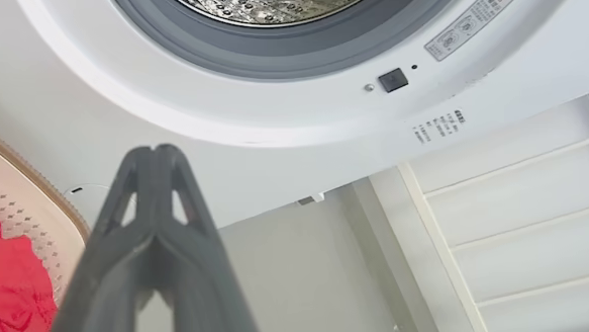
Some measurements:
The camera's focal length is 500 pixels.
The surface at [559, 241] closer than the surface at [168, 29]? True or false?
false
Estimate how far from the lens the surface at [348, 221] is. Reply in plain English.
The camera depth at the surface at [348, 221] is 188.5 centimetres.
Tell me the distance between the camera and the surface at [487, 55]. Reply in plain English.
In camera coordinates, the surface at [487, 55] has a depth of 50.8 centimetres.
Identify whichever of the surface at [440, 183] and the surface at [34, 297] lies farther from the camera. Reply in plain English.
Between the surface at [34, 297] and the surface at [440, 183], the one that lies farther from the camera is the surface at [440, 183].
From the camera, how far is the surface at [250, 246]? Reply in plain English.
The surface at [250, 246] has a depth from the camera of 117.3 centimetres.
What's the spatial distance between the surface at [487, 55] and the surface at [34, 297]? Reply in plain English.
distance from the surface at [487, 55] to the surface at [34, 297] is roughly 49.1 centimetres
